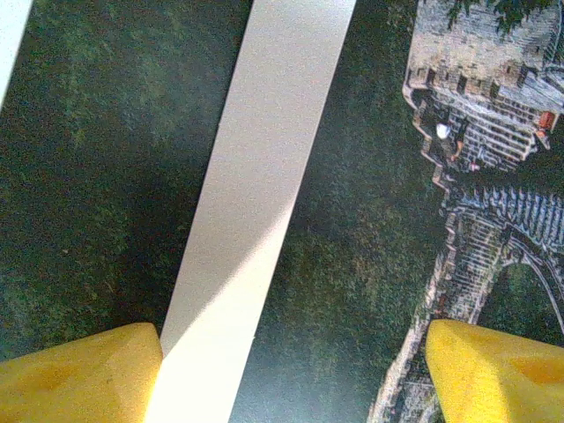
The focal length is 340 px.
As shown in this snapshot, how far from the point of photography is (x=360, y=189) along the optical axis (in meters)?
0.111

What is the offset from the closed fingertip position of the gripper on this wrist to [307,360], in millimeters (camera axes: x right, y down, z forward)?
(6, 15, 19)

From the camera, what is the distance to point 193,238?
0.322ft

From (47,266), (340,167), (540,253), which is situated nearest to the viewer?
(47,266)

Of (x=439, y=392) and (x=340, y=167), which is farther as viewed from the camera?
(x=340, y=167)

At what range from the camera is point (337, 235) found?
0.111m

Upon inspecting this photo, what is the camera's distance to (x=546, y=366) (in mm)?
70

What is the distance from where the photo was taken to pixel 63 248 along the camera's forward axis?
0.287ft

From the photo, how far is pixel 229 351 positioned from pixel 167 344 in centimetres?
1.8

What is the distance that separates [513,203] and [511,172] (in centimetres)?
1.2

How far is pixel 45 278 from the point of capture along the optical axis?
0.087m

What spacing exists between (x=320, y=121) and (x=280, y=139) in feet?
0.046

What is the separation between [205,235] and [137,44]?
0.054 m

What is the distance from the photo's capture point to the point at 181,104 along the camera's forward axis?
0.093m

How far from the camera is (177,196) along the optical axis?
96mm

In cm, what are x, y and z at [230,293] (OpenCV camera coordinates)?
(-1.6, 2.4, 10.3)

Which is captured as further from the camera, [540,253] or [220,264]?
[540,253]

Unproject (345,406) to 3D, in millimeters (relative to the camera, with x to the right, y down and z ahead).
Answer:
(21, 67, 118)

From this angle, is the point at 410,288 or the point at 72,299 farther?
the point at 410,288

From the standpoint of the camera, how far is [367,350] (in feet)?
0.390

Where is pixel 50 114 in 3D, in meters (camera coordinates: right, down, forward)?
(-0.057, -0.024, 0.083)

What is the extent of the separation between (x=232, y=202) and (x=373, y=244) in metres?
0.049

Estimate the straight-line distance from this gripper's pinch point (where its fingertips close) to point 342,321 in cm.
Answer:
2.8

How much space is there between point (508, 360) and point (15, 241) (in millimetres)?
115

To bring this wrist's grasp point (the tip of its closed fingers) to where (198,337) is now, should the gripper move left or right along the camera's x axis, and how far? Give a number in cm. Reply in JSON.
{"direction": "left", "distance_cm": 2.7}

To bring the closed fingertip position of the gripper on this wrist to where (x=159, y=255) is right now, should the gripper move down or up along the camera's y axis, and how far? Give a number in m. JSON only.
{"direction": "up", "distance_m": 0.022}

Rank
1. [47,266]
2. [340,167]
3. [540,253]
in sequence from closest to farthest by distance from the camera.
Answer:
1. [47,266]
2. [340,167]
3. [540,253]
